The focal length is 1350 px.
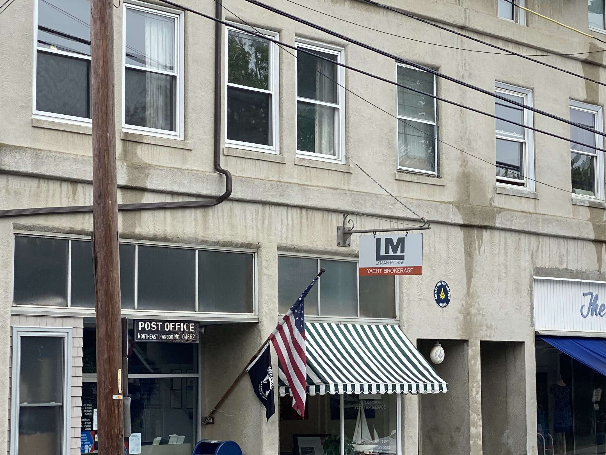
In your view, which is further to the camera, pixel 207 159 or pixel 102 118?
pixel 207 159

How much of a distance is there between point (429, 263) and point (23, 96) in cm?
773

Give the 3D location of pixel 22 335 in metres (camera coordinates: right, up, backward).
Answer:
(-3.31, -1.27, -16.18)

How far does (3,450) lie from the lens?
15727mm

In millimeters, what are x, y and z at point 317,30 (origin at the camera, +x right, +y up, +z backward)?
(209, 2831, -19361)

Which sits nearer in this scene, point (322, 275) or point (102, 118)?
point (102, 118)

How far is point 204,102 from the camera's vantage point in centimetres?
1842

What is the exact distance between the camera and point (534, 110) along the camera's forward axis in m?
18.4

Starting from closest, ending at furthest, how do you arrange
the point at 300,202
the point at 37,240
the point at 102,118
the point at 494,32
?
the point at 102,118
the point at 37,240
the point at 300,202
the point at 494,32

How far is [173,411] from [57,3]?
587 cm

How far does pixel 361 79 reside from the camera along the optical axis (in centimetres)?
2076

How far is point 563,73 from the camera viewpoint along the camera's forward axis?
24.6m

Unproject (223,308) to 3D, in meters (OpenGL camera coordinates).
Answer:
(-1.09, -1.11, -18.67)

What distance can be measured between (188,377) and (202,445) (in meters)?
1.07

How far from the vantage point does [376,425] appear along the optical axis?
20.7 m

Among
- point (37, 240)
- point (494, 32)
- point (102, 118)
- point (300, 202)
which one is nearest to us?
point (102, 118)

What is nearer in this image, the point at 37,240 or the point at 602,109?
the point at 37,240

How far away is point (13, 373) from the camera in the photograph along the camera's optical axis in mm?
15999

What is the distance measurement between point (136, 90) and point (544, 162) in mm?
9176

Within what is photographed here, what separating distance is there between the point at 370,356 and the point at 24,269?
582 cm

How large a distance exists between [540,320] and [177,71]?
8.78 metres

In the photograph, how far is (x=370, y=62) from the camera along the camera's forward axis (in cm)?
2100

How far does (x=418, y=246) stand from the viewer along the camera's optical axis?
19.2 m
